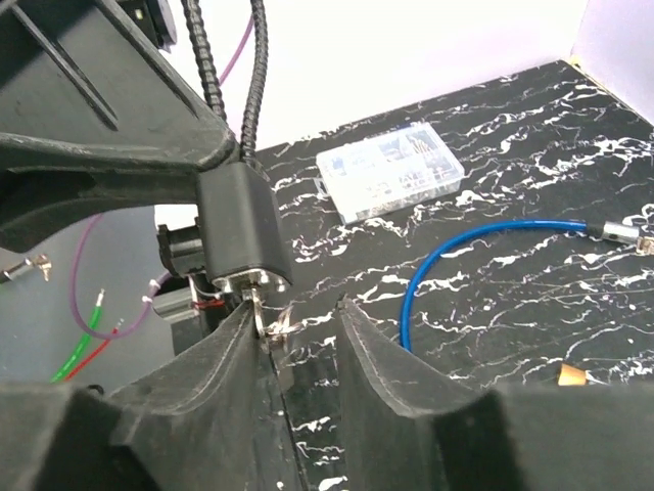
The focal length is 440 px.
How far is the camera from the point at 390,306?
23.58 inches

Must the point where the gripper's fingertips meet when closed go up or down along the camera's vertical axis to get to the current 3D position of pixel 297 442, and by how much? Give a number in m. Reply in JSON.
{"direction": "down", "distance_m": 0.204}

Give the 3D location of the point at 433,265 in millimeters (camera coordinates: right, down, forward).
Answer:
(149, 28, 632)

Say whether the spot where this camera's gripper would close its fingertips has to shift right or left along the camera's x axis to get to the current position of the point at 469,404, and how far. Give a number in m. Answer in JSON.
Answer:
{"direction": "right", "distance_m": 0.023}

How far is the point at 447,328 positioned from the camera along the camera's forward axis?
1.872ft

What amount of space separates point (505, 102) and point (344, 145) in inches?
12.76

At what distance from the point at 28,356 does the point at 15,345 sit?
0.033 m

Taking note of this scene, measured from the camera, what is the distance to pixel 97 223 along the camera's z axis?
75.2cm

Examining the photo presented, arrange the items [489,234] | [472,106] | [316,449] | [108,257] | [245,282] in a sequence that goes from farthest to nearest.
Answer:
1. [472,106]
2. [108,257]
3. [489,234]
4. [316,449]
5. [245,282]

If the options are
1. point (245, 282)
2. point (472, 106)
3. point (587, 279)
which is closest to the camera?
point (245, 282)

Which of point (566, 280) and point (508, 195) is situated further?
point (508, 195)

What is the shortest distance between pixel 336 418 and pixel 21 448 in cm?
52.1

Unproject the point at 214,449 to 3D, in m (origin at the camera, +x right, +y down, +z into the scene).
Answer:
(-0.019, 0.035, 0.074)

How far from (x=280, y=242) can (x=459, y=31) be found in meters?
0.825

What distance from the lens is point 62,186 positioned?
0.528 feet

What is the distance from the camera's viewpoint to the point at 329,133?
834 millimetres

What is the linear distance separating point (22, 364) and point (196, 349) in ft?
2.156

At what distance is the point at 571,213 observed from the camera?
26.11 inches

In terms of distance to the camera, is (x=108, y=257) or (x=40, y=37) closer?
(x=40, y=37)

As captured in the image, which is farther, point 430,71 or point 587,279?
point 430,71

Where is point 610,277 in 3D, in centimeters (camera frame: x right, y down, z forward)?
(36.9, 4.2, 59.4)

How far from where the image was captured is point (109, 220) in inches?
29.68

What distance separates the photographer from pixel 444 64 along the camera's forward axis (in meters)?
0.857

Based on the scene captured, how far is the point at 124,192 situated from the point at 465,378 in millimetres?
476

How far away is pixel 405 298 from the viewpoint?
599 millimetres

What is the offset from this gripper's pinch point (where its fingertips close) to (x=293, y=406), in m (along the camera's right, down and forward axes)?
(-0.030, 0.173, 0.380)

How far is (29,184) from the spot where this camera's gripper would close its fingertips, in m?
0.116
